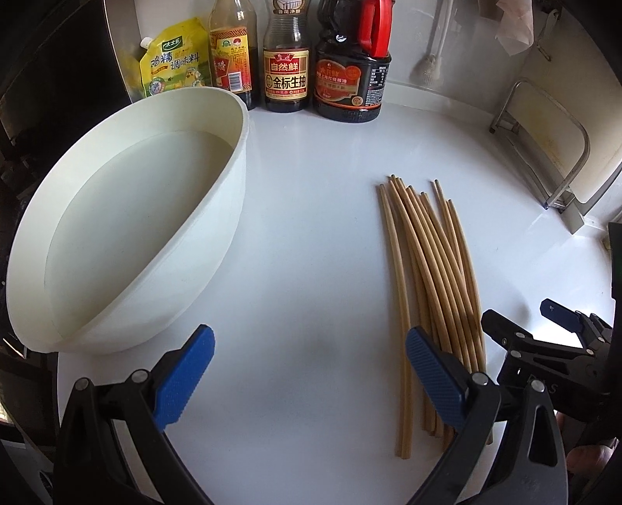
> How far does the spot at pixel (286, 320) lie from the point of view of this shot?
roughly 160 mm
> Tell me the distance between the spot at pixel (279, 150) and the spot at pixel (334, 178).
roughly 76 mm
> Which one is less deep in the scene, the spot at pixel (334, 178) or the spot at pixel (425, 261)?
the spot at pixel (425, 261)
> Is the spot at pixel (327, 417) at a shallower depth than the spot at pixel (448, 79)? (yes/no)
yes
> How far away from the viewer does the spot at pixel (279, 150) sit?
roughly 248 mm
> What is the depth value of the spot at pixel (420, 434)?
roughly 121 mm
